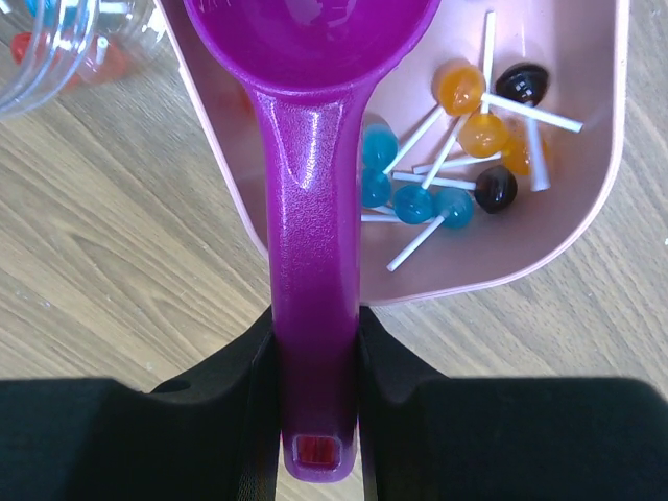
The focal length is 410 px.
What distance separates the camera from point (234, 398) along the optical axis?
6.8 cm

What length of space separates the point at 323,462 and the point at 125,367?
0.153 meters

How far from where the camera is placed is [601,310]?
6.95 inches

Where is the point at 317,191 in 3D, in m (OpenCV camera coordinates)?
(-0.004, -0.014, 0.092)

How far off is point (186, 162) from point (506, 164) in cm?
11.7

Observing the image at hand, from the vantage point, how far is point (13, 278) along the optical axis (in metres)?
0.195

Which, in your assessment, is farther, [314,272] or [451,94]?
[451,94]

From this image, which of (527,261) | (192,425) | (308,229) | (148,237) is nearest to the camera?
(192,425)

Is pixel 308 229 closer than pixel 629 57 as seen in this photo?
Yes

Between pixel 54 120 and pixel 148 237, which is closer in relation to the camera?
pixel 54 120

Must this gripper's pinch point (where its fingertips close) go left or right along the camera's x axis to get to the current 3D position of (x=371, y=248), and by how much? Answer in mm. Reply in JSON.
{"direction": "right", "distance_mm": 18}

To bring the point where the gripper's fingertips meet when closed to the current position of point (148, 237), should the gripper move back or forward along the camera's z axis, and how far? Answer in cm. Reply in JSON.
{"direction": "forward", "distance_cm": 2.8}

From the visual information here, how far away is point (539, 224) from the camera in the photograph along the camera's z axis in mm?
122

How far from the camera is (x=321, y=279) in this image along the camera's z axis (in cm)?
9.9

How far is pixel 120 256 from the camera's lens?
0.600 ft

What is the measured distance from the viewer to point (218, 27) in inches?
3.33

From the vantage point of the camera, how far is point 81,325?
207mm

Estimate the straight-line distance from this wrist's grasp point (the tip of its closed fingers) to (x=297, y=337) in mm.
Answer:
45

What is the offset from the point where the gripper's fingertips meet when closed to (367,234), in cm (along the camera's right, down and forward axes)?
(1.8, -2.7, 0.4)

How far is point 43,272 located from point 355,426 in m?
0.168

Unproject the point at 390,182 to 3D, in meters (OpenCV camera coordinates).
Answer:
(0.019, -0.025, 0.148)

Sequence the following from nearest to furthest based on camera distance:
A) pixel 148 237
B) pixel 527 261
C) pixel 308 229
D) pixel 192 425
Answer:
pixel 192 425 < pixel 308 229 < pixel 527 261 < pixel 148 237

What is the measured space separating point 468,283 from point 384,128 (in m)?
0.059

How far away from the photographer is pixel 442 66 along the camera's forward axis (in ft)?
0.433

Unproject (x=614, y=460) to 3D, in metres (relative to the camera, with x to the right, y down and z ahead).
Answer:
(0.021, 0.015, 0.030)

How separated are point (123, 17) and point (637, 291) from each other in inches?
8.72
